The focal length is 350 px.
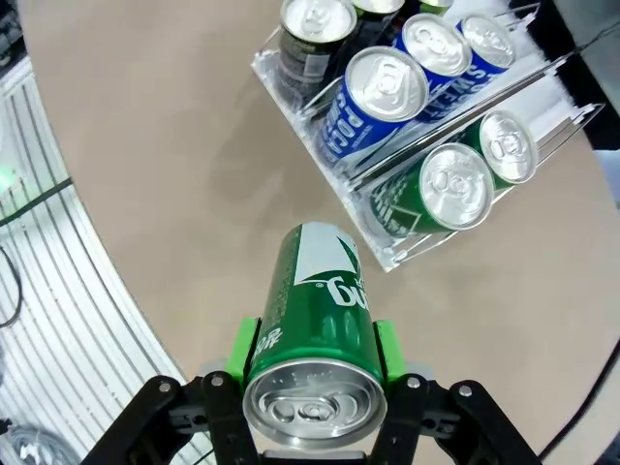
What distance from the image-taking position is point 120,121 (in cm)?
31.0

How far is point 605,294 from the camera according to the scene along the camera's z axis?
0.368 m

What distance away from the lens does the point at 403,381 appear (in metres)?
0.101

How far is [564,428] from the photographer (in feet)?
1.162

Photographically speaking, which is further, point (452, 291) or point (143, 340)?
point (143, 340)

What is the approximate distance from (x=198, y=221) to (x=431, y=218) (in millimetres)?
213

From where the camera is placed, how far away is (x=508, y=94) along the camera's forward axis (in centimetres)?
35.4

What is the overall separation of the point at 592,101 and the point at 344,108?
15.78 inches

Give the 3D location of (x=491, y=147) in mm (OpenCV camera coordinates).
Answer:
(118, -60, 198)

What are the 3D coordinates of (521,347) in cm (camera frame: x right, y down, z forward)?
(25.2, 12.6, 34.7)

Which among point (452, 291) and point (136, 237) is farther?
point (452, 291)

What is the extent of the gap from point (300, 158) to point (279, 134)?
32mm

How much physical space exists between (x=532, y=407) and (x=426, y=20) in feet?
1.465

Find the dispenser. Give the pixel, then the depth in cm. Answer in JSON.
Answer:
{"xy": [383, 253], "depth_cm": 32.5}

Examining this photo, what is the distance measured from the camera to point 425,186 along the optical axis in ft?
0.634

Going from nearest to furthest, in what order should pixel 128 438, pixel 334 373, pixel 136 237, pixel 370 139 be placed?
pixel 128 438 → pixel 334 373 → pixel 370 139 → pixel 136 237

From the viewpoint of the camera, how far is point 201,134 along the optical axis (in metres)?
0.319

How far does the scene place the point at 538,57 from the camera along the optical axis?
1.193 feet
